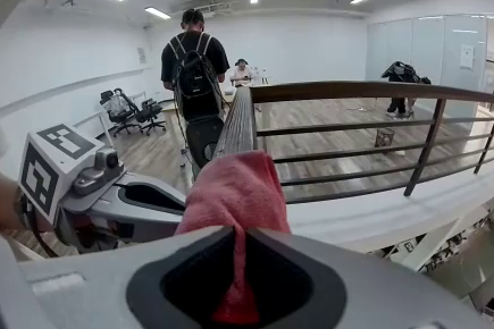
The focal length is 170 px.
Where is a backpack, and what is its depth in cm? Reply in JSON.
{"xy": [195, 83], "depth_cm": 111.0}
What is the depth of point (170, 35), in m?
4.909
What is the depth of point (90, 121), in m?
3.158
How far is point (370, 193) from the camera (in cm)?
101.4
